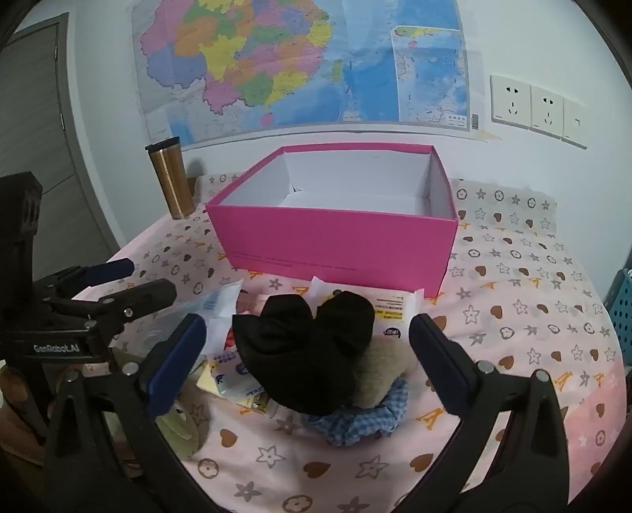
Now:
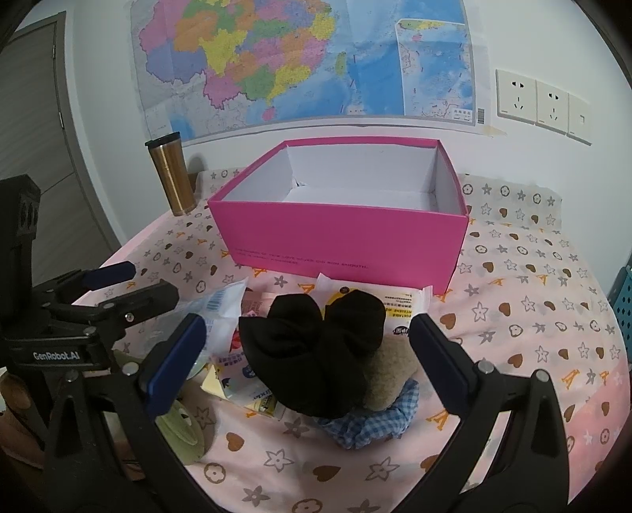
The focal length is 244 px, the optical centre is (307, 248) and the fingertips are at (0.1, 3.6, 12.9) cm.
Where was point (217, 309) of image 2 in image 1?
[213, 309]
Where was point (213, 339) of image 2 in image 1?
[210, 339]
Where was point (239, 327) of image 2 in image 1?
[233, 325]
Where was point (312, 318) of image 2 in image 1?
[303, 318]
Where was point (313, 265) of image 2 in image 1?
[307, 268]
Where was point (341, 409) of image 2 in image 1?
[330, 407]
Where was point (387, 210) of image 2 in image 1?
[381, 215]
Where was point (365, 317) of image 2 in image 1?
[355, 318]
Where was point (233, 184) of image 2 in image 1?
[231, 188]
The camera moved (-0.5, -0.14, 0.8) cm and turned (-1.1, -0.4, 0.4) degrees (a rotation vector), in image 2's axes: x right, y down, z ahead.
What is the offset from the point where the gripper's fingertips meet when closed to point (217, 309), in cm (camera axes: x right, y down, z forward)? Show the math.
Match in image 1: (213, 309)
Lens distortion: small
Corrected for the turn = (213, 309) rotated by (1.1, 0.4, -0.4) degrees = (216, 305)
Parallax in y = 305 - 309 = -4 px, too small to triangulate
Estimated depth ~ 19.8 cm
Right of the camera ~ -7.8 cm
Down from the camera ~ 5.3 cm
Offset = (right, down, depth) - fingertips = (-7.8, 5.3, 19.8) - (0.1, 3.6, 12.9) = (-7.9, 1.7, 6.9) cm
Would the fingertips close on that exact spot? no
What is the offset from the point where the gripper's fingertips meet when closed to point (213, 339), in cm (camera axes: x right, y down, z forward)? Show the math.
Match in image 1: (210, 339)
Lens distortion: too large to triangulate
Estimated depth ~ 17.1 cm
Right of the camera ~ -7.4 cm
Down from the camera ~ 7.1 cm
Offset = (right, down, depth) - fingertips = (-7.4, 7.1, 17.1) - (0.1, 3.6, 12.9) = (-7.5, 3.5, 4.2) cm
Would the fingertips close on that exact spot? no
